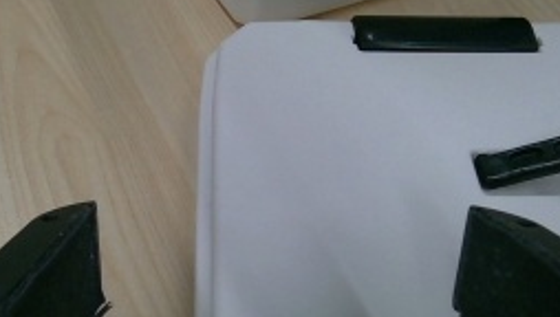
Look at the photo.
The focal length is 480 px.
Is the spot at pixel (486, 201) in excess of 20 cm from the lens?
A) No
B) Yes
A
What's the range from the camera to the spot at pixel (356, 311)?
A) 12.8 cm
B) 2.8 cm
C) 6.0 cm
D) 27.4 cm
A
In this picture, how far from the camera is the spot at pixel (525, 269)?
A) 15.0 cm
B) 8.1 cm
B
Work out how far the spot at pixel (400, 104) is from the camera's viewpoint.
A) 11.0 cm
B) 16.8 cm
B
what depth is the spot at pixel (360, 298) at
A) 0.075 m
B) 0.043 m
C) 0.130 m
C
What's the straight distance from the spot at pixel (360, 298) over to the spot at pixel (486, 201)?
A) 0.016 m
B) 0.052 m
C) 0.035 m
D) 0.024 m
B
